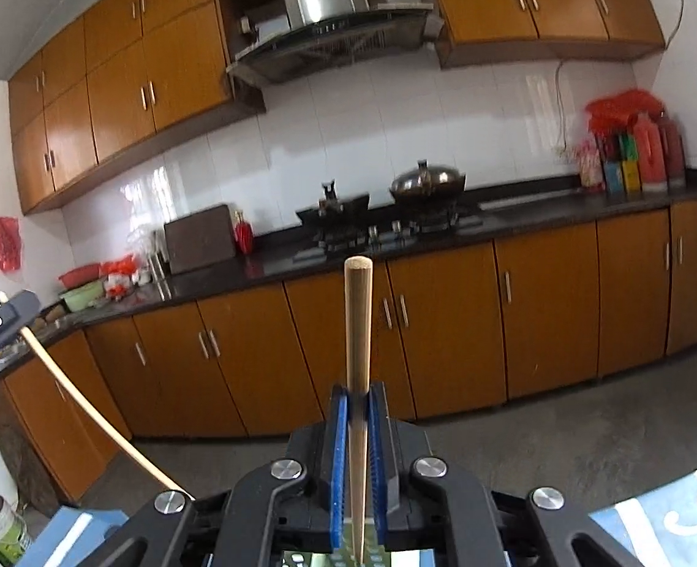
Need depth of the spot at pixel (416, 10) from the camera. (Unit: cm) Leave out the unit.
111.3

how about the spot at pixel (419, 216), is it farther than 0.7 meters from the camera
yes

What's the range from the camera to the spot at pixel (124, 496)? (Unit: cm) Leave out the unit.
124.0

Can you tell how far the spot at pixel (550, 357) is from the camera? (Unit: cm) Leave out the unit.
129.1

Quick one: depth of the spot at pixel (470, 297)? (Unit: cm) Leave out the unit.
126.2

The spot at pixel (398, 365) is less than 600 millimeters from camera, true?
no

